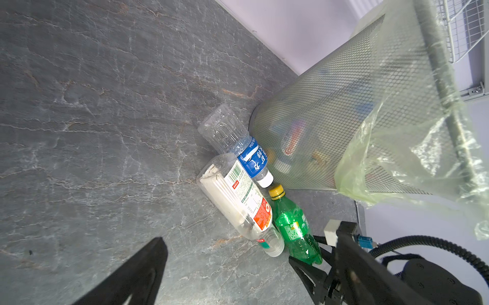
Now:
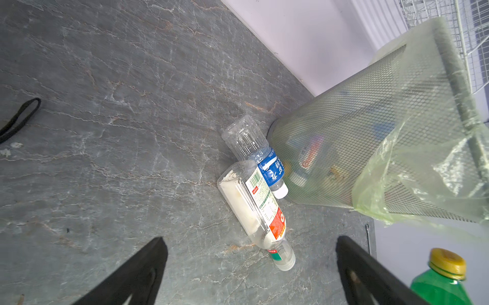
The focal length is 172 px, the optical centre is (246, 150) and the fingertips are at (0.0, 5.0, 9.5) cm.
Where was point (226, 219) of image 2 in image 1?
[211, 215]
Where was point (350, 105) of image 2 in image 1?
[330, 86]
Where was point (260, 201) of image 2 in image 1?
[242, 195]
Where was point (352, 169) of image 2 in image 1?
[333, 154]
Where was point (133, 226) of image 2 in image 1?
[108, 236]
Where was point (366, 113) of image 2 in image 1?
[345, 94]
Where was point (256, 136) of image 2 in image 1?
[234, 127]
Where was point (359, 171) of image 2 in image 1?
[340, 156]
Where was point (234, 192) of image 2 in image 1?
[214, 188]
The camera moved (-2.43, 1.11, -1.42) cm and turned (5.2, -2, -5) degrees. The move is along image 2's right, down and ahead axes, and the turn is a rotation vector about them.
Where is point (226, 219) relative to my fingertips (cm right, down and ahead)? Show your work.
Match in image 1: (211, 215)
Lens distortion: small
Without the rotation = (211, 215) rotated by (-5.2, 2, 5) degrees = (210, 230)
Disparity in x = 210 - 226 = -16 px
Pixels from centre = 210 - 246 = -36 px
Depth = (focal length * move right - pixels from centre * move ahead) / disparity = (172 * (-2.43) - (-36) * (-1.42)) / (-16) = (-417.96 - 51.12) / (-16) = -469.08 / (-16) = 29.3 cm
Right of the camera: about -3.4 cm
Down from the camera: about 11.1 cm
Offset = (right, down, depth) - fingertips = (-3.4, 11.1, 29.3) - (0.0, 5.0, 9.5) = (-3.4, 6.1, 19.8) cm
Between the fingers? no
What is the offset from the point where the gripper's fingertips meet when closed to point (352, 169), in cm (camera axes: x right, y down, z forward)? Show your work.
Match in image 1: (333, 154)
Lens distortion: small
Without the rotation = (333, 154) rotated by (-5.2, 2, 5) degrees = (340, 178)
Disparity in x = 340 - 352 = -12 px
Pixels from centre = 340 - 246 = 94 px
Depth = (focal length * move right - pixels from centre * move ahead) / disparity = (172 * (-2.43) - 94 * (-1.42)) / (-12) = (-417.96 - (-133.48)) / (-12) = -284.48 / (-12) = 23.7 cm
Right of the camera = (x - centre x) * depth / focal length = (352 - 246) * 23.7 / 172 = 14.6 cm
Down from the camera = (y - centre y) * depth / focal length = (169 - 150) * 23.7 / 172 = 2.6 cm
Offset = (right, down, depth) - fingertips = (14.6, 2.6, 23.7) - (0.0, 5.0, 9.5) = (14.6, -2.4, 14.2) cm
Between the fingers? no
